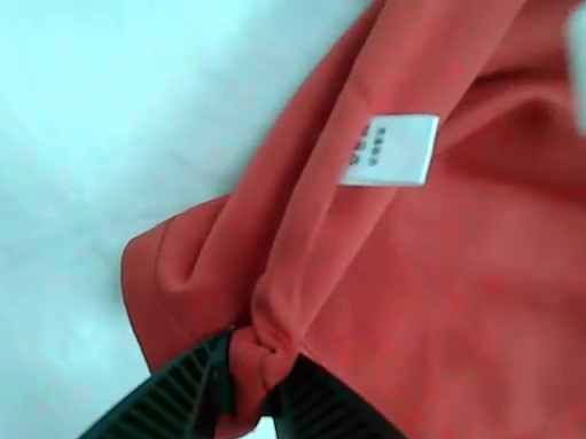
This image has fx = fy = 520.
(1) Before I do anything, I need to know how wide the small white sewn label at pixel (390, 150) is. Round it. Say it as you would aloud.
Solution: Two centimetres
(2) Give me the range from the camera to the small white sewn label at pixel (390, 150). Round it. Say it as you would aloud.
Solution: Thirteen centimetres
